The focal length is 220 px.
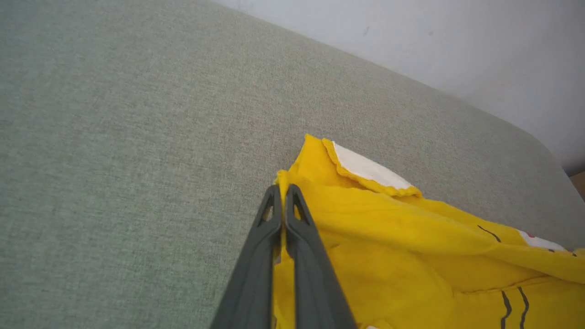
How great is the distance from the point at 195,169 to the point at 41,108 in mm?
118

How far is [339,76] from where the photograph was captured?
0.968ft

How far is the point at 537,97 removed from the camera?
570mm

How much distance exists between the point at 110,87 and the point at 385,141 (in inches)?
10.22

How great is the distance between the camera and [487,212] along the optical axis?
0.817 ft

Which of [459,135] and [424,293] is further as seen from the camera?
[459,135]

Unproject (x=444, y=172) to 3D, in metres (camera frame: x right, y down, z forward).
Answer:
(0.176, 0.016, 0.256)

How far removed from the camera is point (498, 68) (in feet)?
1.676

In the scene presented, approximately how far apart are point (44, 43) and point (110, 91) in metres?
0.086

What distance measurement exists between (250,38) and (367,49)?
0.319 meters

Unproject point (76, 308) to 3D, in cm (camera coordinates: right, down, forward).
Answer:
(-11.2, 7.9, 11.1)

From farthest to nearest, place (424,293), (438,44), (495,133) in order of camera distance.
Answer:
1. (438,44)
2. (495,133)
3. (424,293)

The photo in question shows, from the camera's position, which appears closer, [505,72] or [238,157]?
[238,157]

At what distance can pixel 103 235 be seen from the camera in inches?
5.08

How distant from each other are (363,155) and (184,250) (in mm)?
171

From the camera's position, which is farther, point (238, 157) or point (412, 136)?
point (412, 136)

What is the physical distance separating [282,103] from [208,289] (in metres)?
0.167

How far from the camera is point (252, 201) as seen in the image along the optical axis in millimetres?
165

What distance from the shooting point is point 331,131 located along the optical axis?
227 millimetres

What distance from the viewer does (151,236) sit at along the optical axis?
136mm

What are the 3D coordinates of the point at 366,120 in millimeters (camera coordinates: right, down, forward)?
(85, -42, 257)

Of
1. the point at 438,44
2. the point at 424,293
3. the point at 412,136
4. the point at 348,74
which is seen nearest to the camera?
the point at 424,293

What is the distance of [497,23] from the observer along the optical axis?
1.405ft
